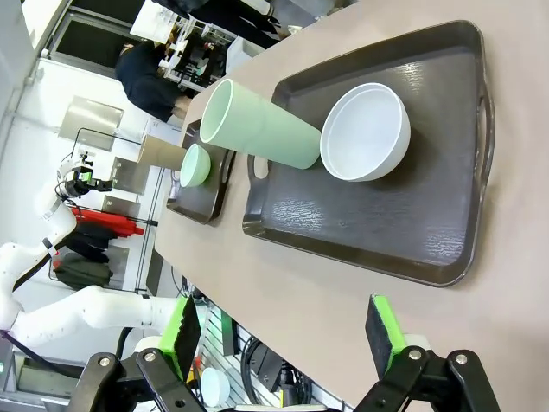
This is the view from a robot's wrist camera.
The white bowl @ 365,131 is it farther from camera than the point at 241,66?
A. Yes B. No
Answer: B.
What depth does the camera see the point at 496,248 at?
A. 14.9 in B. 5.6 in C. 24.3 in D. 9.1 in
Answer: D.
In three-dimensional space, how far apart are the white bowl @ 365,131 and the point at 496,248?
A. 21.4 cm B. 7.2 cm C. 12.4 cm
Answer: A.
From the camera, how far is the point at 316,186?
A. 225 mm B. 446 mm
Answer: B.
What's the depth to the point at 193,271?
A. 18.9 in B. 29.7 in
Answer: B.
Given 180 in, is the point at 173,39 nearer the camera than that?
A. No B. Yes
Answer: B.
